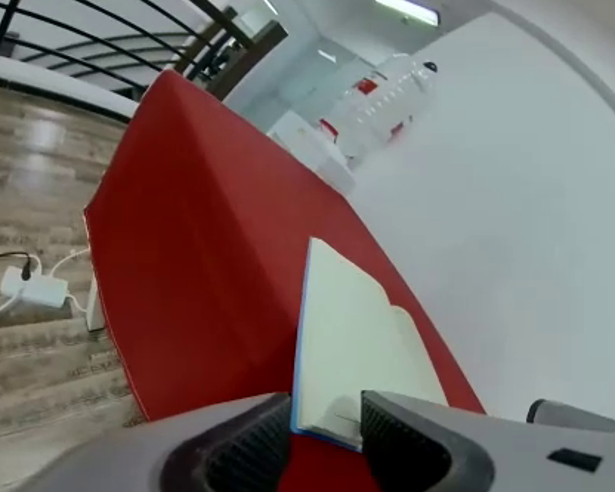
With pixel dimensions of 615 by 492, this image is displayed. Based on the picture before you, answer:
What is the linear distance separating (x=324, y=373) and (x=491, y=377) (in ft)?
3.142

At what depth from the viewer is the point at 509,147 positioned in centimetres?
68.4

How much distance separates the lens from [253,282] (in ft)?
0.480

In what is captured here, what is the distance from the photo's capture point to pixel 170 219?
193mm

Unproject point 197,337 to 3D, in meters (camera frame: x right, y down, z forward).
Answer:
(-0.087, 0.068, 0.155)

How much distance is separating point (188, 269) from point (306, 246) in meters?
0.117

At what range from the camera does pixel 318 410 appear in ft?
0.301

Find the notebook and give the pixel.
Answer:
[346,344]

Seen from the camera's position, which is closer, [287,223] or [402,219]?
[287,223]

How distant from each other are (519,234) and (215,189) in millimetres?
977

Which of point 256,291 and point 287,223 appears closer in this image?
point 256,291

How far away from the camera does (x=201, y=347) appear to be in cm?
15.1

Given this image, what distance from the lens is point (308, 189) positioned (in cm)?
45.7

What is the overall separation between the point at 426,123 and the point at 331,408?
1.097 meters

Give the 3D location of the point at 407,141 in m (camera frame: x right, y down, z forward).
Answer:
(0.415, -0.463, 0.885)

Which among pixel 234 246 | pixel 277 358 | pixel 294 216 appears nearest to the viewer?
pixel 277 358

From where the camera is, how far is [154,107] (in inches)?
10.28

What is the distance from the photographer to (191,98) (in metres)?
0.284
